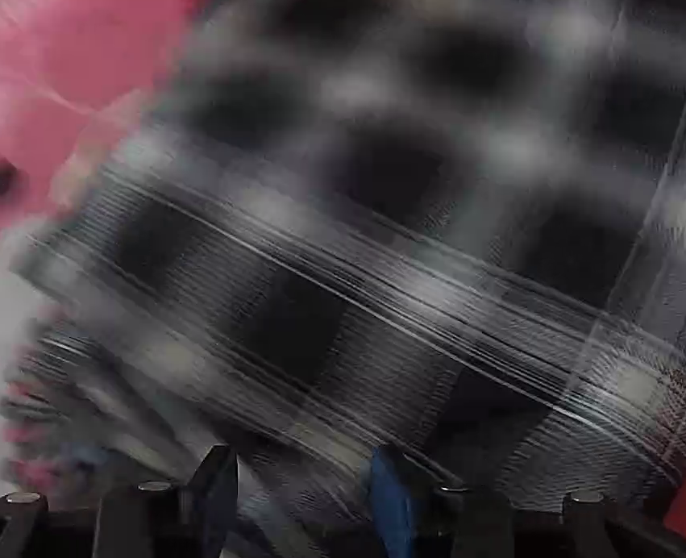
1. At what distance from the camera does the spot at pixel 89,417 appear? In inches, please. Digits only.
8.8
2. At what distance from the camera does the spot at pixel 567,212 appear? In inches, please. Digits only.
6.9
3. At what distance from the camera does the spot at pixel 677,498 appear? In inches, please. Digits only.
5.9
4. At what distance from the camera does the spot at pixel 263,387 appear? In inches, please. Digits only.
7.3
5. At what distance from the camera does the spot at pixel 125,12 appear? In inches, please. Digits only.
15.5
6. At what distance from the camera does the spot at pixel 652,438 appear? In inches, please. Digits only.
5.5
